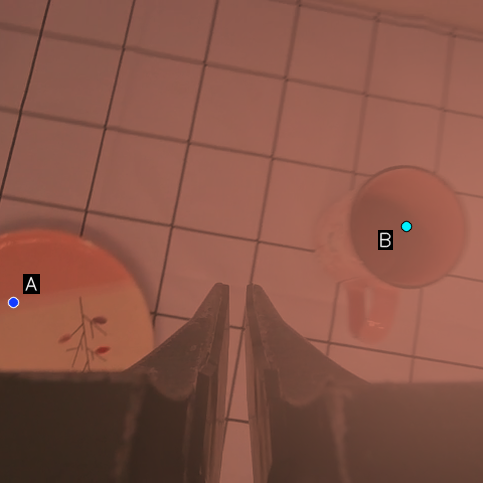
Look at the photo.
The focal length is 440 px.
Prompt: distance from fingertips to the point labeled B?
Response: 26 centimeters

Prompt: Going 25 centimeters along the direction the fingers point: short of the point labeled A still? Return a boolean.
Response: false

